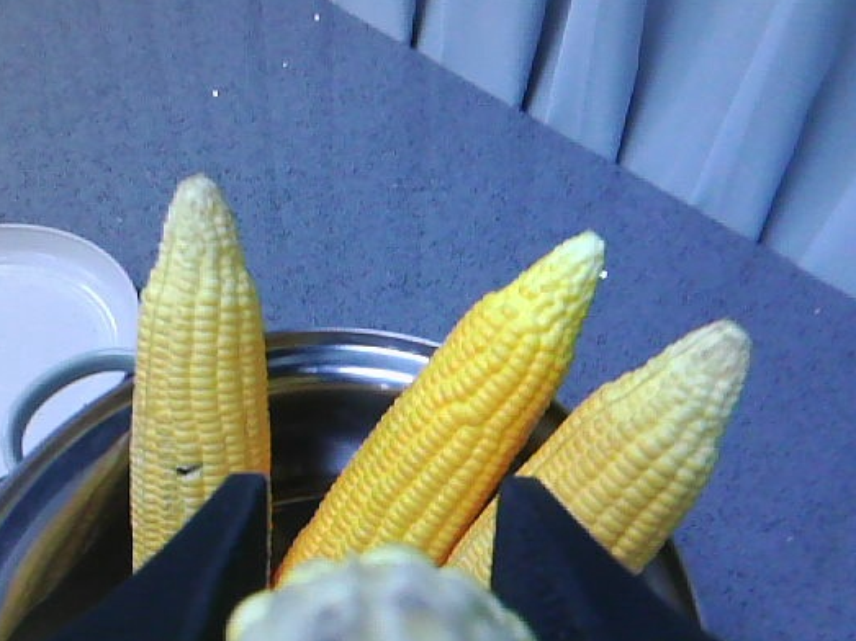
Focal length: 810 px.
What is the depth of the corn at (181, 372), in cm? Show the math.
True span ≈ 4.3 cm
Opposite edges: (136, 372), (265, 372)
Span in the image = 265 - 136 = 129 px
Distance = focal length · true span / span in the image = 810 · 4.3 / 129 = 27.0 cm
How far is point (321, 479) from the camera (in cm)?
34.9
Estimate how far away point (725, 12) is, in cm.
50.6
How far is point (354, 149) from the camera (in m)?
0.627
